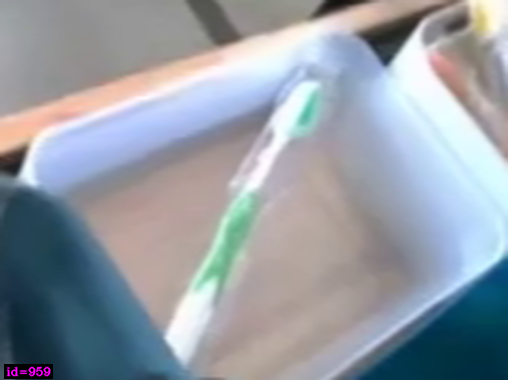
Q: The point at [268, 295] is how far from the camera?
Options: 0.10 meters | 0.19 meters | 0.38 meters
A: 0.38 meters
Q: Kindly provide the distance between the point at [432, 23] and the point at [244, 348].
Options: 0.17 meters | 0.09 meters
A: 0.17 meters
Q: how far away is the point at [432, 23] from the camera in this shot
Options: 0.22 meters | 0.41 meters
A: 0.41 meters
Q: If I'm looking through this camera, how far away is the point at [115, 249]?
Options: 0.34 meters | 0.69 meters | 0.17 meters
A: 0.34 meters
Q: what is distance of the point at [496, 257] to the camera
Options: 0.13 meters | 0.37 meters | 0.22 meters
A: 0.37 meters
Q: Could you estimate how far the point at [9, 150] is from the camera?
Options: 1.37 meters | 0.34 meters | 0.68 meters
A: 0.34 meters
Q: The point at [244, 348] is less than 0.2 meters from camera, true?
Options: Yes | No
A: No
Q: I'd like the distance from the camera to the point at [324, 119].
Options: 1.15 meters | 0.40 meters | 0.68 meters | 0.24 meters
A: 0.40 meters
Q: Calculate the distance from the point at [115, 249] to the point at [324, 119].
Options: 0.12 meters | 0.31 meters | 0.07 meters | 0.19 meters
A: 0.12 meters
